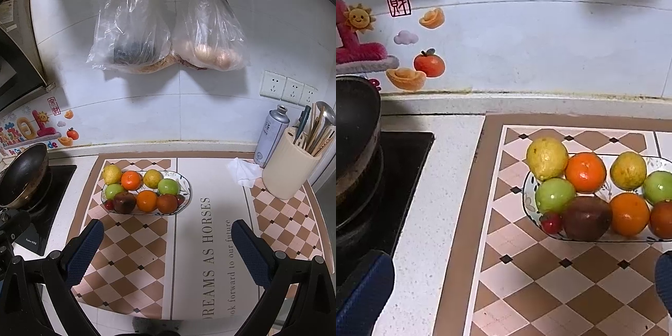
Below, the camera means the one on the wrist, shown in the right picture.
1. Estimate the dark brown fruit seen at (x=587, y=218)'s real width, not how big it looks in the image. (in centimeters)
6.3 cm
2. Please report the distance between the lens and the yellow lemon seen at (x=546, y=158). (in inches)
17.8 in
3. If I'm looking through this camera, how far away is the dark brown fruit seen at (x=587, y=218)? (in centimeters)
39.0 cm
